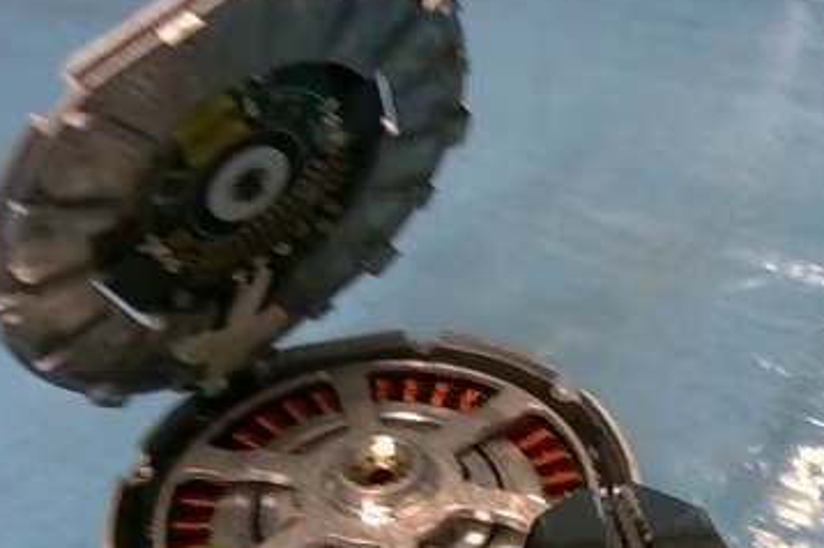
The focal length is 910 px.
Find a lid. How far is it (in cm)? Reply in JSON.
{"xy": [238, 153], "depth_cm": 15.4}
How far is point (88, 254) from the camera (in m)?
0.142
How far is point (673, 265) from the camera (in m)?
0.294
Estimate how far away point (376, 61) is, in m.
0.161
